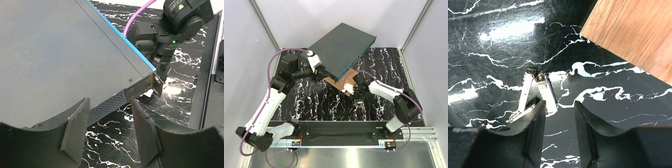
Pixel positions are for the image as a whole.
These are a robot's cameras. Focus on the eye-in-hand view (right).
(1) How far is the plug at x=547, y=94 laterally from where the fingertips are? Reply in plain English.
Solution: 0.016m left, roughly.
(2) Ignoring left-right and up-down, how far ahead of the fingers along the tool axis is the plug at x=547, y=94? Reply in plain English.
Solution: I'd say 0.019m.
